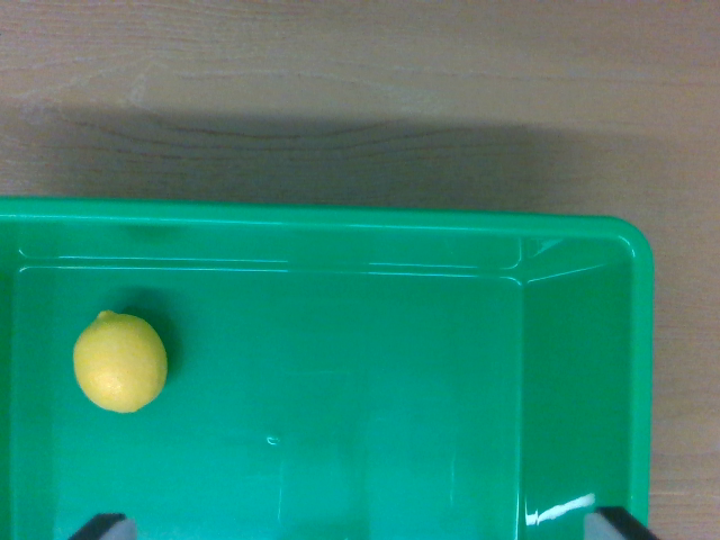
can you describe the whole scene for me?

a green plastic bin sits on a wooden surface, seen from above, with a single yellow lemon inside on the left. the rest of the bin's visible floor looks empty. the dark tips of the gripper poke in at the bottom edge.

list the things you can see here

lemon, green bin, wooden surface, gripper tips

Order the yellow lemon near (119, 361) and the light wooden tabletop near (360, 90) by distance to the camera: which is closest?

The yellow lemon.

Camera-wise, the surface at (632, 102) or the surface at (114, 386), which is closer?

The surface at (114, 386).

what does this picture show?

it's a top-down view of a lemon lying in a green plastic bin on a wooden surface.

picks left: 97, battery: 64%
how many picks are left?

97 picks

